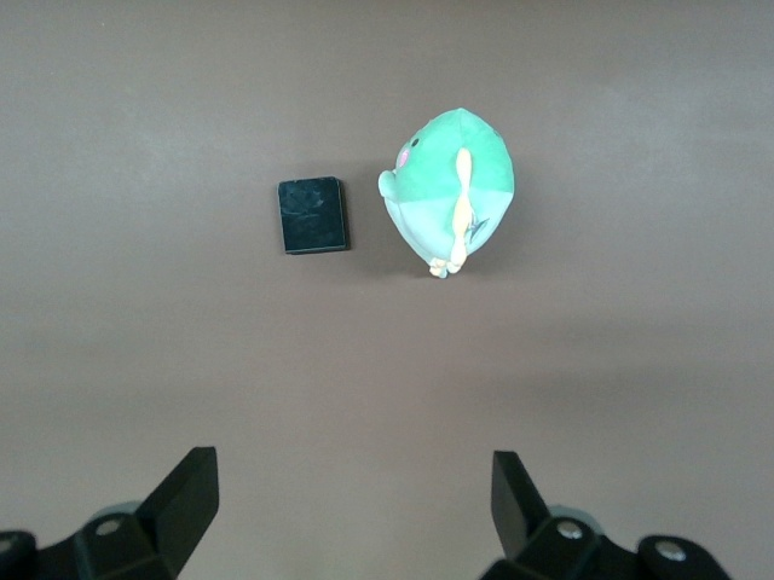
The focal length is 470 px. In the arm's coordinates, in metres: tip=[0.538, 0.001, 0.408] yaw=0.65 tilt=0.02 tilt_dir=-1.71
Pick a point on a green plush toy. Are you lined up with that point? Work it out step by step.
Green plush toy: pixel (448, 192)
Where the gripper would land: (381, 298)
Error right in the image ≈ 0.059 m
Error up in the image ≈ 0.110 m
Image right, in the arm's axes = (cos(yaw), sin(yaw)) = (cos(0.65), sin(0.65)) = (0.796, 0.605)
Image up, in the arm's axes = (-sin(yaw), cos(yaw)) = (-0.605, 0.796)
Move = error right × image right + error up × image up = 0.059 × (0.796, 0.605) + 0.110 × (-0.605, 0.796) = (-0.020, 0.123) m
Target = tip + move = (0.538, 0.001) + (-0.020, 0.123) = (0.518, 0.124) m
Length of the move = √((-0.020)² + 0.123²) = 0.125 m
Lined up (within 0.02 m)? 0.125 ≥ 0.02, so no
